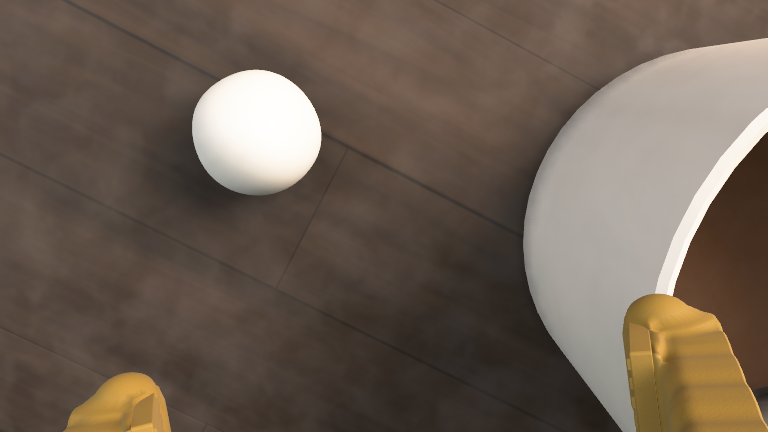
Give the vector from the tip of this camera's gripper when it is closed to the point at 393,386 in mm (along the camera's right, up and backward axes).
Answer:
(4, -86, -371)

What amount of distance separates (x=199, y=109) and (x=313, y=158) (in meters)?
0.085

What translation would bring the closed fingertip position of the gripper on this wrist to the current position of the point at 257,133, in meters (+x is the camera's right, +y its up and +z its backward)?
(-0.087, 0.111, -0.246)

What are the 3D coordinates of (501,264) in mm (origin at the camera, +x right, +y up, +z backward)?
(95, -39, -582)

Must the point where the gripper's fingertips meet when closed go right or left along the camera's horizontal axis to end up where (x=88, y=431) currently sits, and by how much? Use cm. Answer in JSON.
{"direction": "left", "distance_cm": 8.4}

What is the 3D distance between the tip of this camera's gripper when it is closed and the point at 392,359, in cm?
37.2

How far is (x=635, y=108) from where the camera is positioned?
0.449 m

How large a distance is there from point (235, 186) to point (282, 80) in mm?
81

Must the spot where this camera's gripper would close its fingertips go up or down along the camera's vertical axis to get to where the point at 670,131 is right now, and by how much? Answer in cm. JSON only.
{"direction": "up", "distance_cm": 10.1}

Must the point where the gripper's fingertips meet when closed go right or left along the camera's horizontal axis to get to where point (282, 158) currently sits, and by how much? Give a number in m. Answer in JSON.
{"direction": "left", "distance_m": 0.072}

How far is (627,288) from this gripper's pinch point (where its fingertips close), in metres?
0.169

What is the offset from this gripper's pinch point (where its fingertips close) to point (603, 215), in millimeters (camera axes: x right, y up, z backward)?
(119, 57, -176)

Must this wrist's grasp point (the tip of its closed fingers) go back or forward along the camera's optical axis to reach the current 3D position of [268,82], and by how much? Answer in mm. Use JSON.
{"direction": "forward", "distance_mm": 263}

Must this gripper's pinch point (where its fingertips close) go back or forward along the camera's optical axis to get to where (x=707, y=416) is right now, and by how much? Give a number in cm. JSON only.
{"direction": "back", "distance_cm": 8.0}

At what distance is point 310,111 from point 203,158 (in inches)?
3.19

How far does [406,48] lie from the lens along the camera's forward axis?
0.552 m

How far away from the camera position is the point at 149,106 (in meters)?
0.555

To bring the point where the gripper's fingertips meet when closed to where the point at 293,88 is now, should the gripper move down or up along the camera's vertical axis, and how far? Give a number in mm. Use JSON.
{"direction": "up", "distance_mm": 145}

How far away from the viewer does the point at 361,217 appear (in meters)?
0.573

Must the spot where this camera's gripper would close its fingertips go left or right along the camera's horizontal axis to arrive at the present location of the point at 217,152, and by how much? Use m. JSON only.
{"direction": "left", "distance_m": 0.116}
